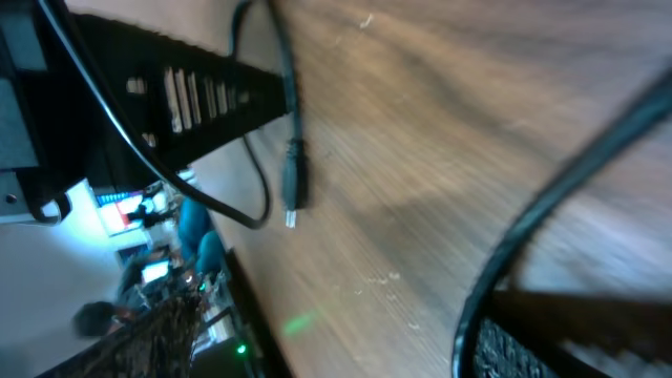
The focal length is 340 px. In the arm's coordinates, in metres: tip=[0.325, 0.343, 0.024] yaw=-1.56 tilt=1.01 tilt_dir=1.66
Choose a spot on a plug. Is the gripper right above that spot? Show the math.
Plug: at (295, 172)
Going straight down, the gripper lands at: (423, 267)
Offset right in the picture: about -0.083 m
Offset up in the picture: about 0.002 m
Picture right, in the arm's axes = (cos(yaw), sin(yaw)) = (cos(-1.56), sin(-1.56)) = (0.011, -1.000)
Picture up, in the arm's axes = (-sin(yaw), cos(yaw)) = (1.000, 0.011)
Move = offset right * picture right + offset up * picture up = -0.083 * (0.011, -1.000) + 0.002 * (1.000, 0.011) = (0.001, 0.083) m
Goal = tip + move = (0.325, 0.343) + (0.001, 0.083) = (0.326, 0.426) m
Distance to move = sqrt(0.001^2 + 0.083^2) = 0.083 m
Lined up (within 0.02 m)? 0.083 >= 0.02, so no
